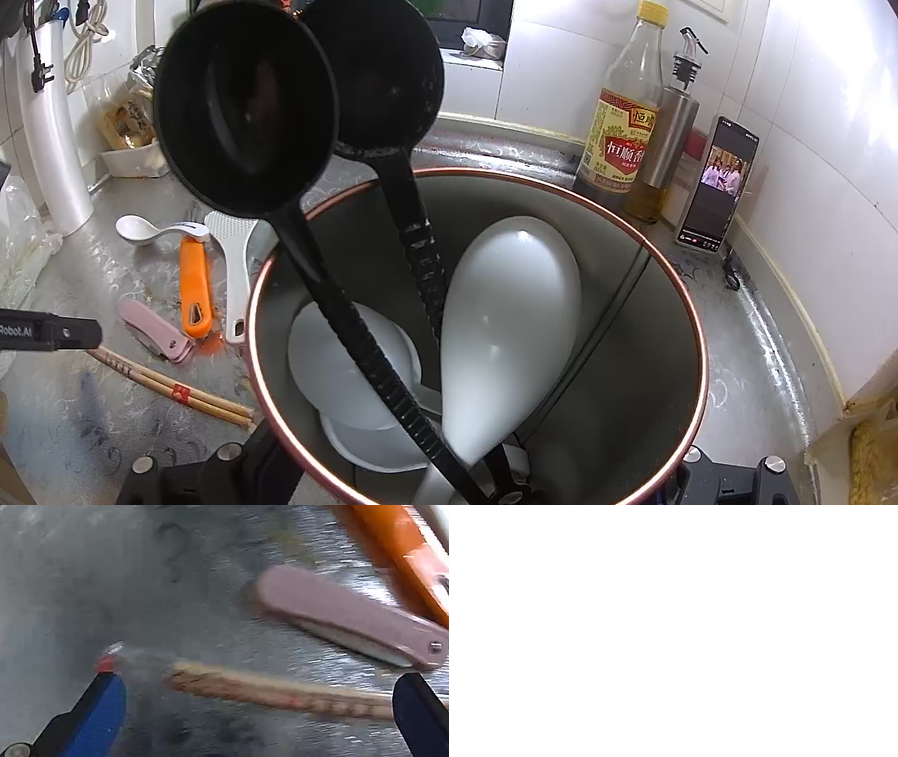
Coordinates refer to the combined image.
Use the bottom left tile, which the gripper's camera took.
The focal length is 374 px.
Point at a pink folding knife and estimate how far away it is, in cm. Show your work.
Position in the image: (349, 619)
Edge pixels: (339, 646), (363, 594)
Apparent size = sqrt((363 - 339)^2 + (646 - 594)^2) = 57 px
Actual size: about 2.5 cm
Depth = focal length * actual size / apparent size = 374 * 2.5 / 57 = 16.4 cm
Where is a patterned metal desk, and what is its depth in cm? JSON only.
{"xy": [28, 537], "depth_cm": 16.3}
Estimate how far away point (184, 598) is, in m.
0.16
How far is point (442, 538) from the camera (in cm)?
18.5
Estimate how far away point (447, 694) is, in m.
0.15
